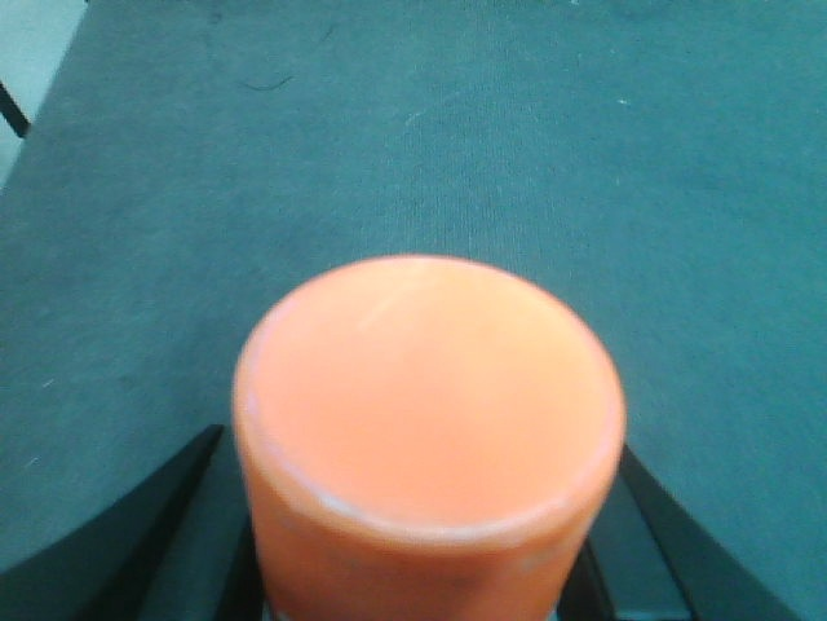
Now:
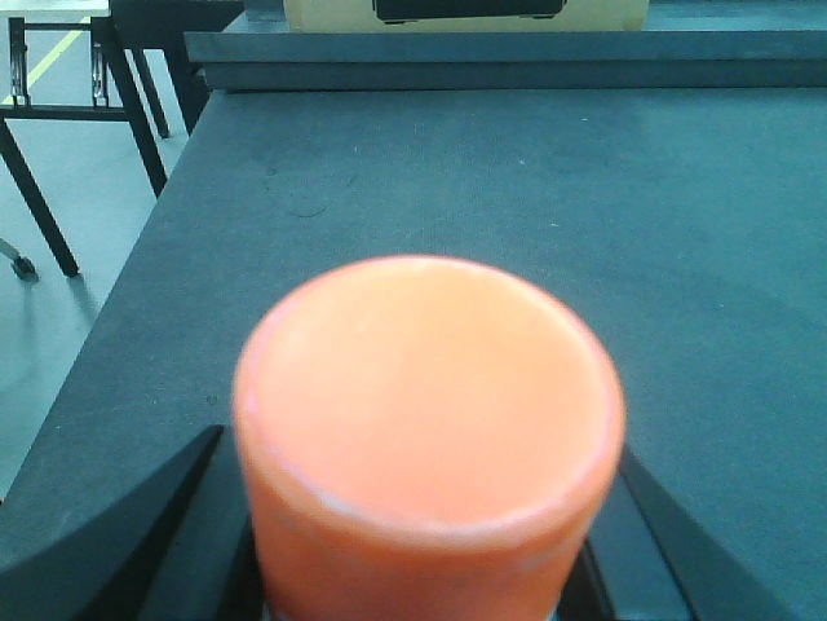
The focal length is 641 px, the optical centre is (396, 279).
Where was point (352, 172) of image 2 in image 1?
[330, 19]
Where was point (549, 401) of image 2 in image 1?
moved
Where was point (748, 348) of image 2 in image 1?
out of view
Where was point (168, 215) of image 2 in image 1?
[70, 87]
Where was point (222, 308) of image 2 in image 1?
[143, 236]
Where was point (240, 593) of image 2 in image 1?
on the gripper
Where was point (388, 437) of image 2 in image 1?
moved
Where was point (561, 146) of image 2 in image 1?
out of view
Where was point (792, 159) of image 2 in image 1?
out of view
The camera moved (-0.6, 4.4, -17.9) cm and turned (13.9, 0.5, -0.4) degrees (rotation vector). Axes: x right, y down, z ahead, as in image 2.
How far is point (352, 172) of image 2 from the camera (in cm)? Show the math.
Same point in image 1: (330, 19)
Lens distortion: small
Without the rotation = (330, 19) rotated by (-13.9, -0.5, 0.4) degrees = (330, 186)
Disparity in x = 330 − 352 = -22 px
Pixels from centre = 330 − 396 = -66 px
Depth = (focal length × move right − pixels from centre × move ahead) ÷ disparity = (641 × (-0.6) − (-66) × (-17.9)) ÷ (-22) = (-384.6 − 1181.4) ÷ (-22) = -1566 ÷ (-22) = 71.2 cm
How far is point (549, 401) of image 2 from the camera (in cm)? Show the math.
Same point in image 1: it moved, so can't triangulate
Estimated depth ≈ 7.9 cm
